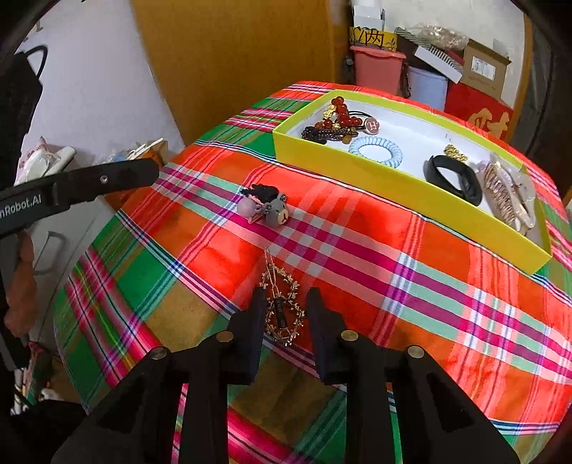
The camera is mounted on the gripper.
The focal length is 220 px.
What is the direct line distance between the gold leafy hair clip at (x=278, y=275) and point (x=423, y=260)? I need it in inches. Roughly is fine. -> 4 in
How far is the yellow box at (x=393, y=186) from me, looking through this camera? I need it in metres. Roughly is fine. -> 0.15 m
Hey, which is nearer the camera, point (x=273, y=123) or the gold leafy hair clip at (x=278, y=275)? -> The gold leafy hair clip at (x=278, y=275)
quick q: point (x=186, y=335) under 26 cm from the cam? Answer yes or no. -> Yes
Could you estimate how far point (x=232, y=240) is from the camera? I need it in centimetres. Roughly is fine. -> 16 cm
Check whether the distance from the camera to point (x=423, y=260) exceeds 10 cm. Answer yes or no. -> Yes
